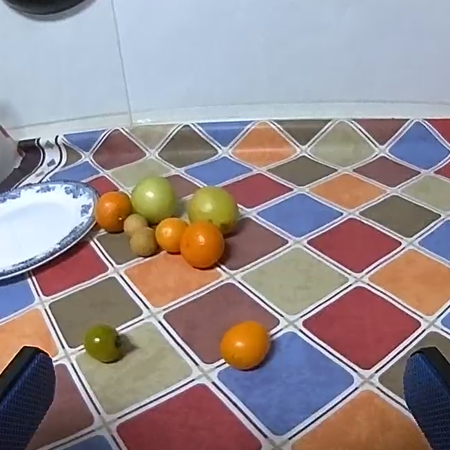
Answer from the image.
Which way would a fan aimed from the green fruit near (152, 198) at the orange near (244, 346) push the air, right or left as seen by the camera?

right

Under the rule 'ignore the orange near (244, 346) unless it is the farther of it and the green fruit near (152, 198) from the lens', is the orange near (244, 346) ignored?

yes

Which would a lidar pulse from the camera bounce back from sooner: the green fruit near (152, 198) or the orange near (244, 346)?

the orange

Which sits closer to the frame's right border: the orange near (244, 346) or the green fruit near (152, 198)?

the orange

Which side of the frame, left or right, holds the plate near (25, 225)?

left

